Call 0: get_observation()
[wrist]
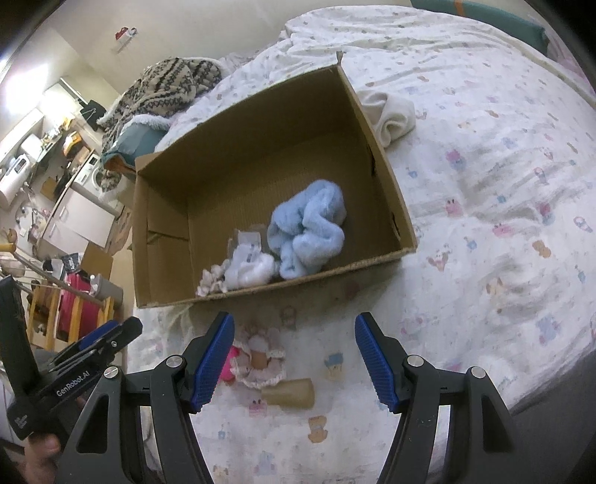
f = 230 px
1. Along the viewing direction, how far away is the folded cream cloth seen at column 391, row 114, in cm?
22.8 centimetres
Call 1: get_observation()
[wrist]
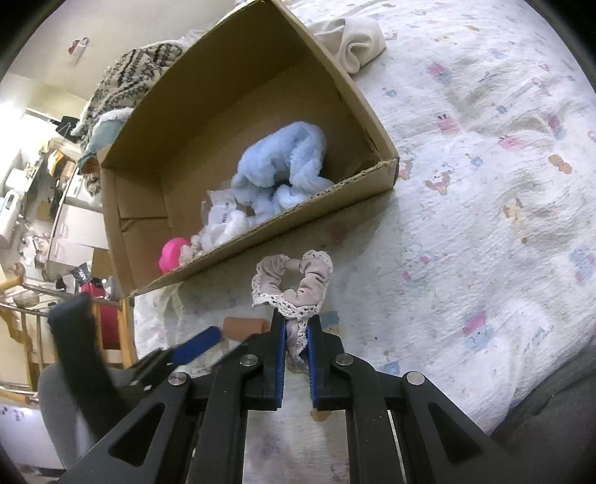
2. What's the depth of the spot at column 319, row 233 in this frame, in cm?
19.1 centimetres
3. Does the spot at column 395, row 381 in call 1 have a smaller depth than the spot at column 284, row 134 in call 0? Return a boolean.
true
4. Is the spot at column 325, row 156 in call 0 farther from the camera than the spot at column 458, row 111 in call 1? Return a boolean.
true
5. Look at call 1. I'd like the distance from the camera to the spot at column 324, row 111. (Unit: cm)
18.5 centimetres
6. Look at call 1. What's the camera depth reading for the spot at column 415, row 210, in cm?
14.2 centimetres
